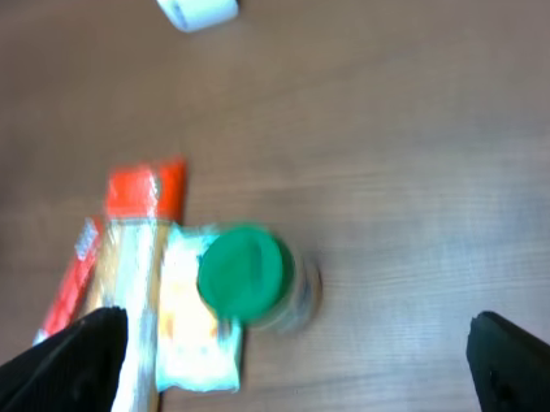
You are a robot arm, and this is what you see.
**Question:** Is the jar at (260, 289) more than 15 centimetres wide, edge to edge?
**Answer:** no

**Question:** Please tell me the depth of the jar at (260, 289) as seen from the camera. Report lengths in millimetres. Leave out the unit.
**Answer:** 269

